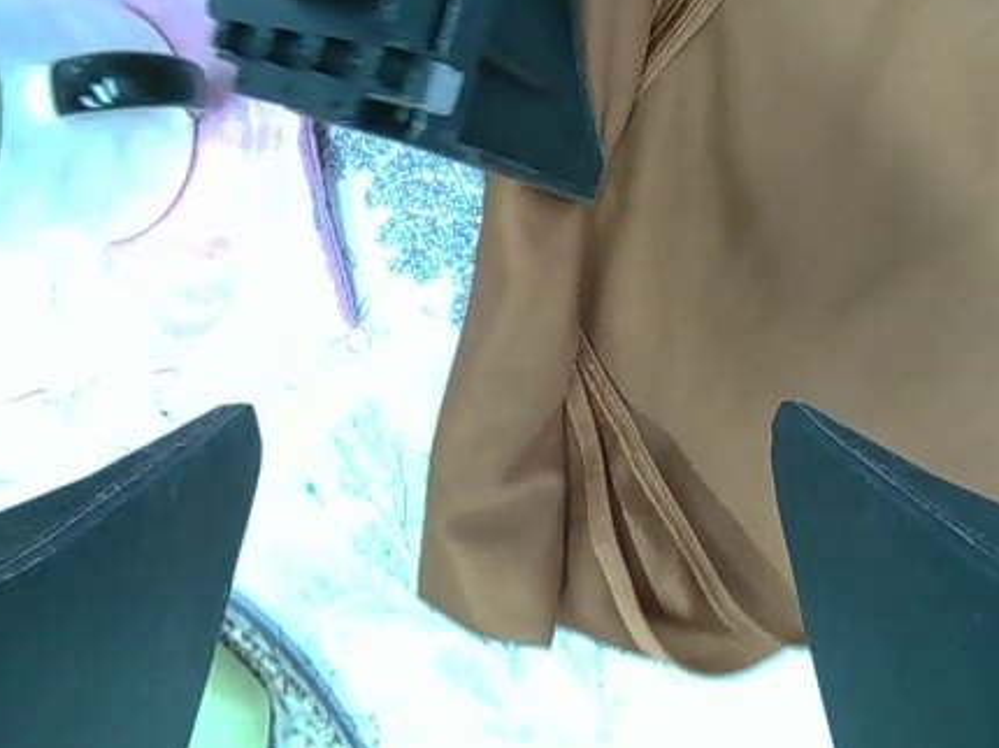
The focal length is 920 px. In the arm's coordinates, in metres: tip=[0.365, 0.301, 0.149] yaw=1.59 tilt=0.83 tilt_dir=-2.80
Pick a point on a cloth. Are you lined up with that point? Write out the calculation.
Cloth: pixel (909, 198)
Spot straight below the gripper: (659, 334)
Error right in the picture ≈ 0.067 m
Error up in the picture ≈ 0.040 m
Picture right, in the arm's axes = (cos(yaw), sin(yaw)) = (cos(1.59), sin(1.59)) = (-0.019, 1.000)
Picture up, in the arm's axes = (-sin(yaw), cos(yaw)) = (-1.000, -0.019)
Move = error right × picture right + error up × picture up = 0.067 × (-0.019, 1.000) + 0.040 × (-1.000, -0.019) = (-0.041, 0.066) m
Target = tip + move = (0.365, 0.301) + (-0.041, 0.066) = (0.324, 0.367) m
Distance to move = √((-0.041)² + 0.066²) = 0.078 m
Lined up (within 0.02 m)? 0.078 ≥ 0.02, so no
